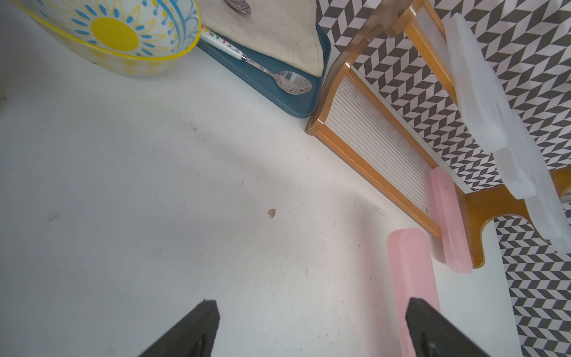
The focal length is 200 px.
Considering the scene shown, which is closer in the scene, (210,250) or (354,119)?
(210,250)

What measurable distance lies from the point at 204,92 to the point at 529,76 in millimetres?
607

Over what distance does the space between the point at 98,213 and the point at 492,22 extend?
2.005 ft

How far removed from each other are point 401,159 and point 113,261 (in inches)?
18.35

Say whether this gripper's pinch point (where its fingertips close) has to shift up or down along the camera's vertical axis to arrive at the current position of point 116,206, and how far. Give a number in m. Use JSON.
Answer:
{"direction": "up", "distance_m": 0.038}

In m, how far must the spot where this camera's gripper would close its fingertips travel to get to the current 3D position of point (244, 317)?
0.125

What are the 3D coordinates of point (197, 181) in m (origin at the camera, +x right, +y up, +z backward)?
(-0.105, 0.008, -0.202)

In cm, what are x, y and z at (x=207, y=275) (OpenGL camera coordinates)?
(-8.6, -7.3, -18.3)

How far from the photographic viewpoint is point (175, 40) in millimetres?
208

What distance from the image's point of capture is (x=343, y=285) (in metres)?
0.262

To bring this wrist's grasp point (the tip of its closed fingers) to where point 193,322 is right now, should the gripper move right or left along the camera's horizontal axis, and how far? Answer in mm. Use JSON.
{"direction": "left", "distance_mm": 43}

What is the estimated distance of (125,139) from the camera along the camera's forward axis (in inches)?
7.03

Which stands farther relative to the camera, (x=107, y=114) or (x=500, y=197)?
(x=500, y=197)

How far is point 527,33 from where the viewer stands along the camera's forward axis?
1.163 ft

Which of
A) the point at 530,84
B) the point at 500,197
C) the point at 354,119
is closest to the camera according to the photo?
the point at 354,119

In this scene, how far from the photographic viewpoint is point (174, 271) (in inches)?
6.74

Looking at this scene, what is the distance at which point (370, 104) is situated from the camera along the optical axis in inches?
16.14

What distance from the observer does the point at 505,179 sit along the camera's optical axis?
0.783ft

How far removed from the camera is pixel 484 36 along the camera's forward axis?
37.1 cm

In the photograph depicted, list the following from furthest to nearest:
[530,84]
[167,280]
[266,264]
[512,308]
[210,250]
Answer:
[512,308] > [530,84] > [266,264] > [210,250] > [167,280]

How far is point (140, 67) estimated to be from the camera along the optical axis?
172mm

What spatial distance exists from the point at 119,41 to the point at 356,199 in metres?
0.330

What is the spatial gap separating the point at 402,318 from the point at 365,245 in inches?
3.77

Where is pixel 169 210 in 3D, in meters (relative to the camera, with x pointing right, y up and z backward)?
(-0.120, -0.018, -0.182)

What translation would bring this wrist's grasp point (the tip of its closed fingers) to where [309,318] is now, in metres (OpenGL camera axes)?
(0.008, -0.084, -0.128)

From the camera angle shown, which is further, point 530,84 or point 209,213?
point 530,84

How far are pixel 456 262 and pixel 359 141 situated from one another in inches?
11.31
